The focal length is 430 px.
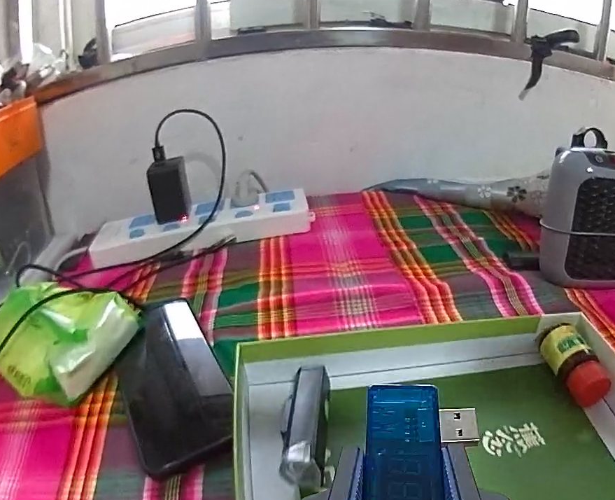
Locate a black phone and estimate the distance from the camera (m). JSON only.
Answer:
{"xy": [176, 389], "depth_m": 0.269}

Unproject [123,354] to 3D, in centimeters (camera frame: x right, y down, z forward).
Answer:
(-14.4, 7.2, 30.5)

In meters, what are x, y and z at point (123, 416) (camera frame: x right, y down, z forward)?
(-0.131, 0.104, 0.262)

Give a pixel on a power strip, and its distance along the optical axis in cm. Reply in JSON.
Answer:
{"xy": [240, 222], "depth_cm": 46.0}

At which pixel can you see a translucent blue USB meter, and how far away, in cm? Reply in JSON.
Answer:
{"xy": [405, 452], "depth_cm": 10.5}

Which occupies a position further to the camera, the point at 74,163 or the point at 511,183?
the point at 74,163

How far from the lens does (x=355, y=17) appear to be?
0.527 m

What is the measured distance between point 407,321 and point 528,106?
16.05 inches

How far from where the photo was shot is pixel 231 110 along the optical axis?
539 millimetres

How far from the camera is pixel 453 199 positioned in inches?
20.45

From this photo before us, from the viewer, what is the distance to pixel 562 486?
177 mm

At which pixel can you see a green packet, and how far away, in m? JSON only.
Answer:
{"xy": [64, 347], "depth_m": 0.264}

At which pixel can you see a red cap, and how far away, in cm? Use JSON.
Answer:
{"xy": [590, 385], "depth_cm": 21.5}

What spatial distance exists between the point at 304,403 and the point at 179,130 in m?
0.444

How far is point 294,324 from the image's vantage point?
32.8cm

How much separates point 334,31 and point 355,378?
0.433 metres

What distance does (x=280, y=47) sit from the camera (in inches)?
19.99

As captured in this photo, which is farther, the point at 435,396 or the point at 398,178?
the point at 398,178

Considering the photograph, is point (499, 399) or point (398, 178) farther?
point (398, 178)

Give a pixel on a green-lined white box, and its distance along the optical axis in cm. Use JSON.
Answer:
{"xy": [253, 431], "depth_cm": 23.1}

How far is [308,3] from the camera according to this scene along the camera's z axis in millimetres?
491

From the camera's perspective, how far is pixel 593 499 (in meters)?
0.166

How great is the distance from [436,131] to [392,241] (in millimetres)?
208
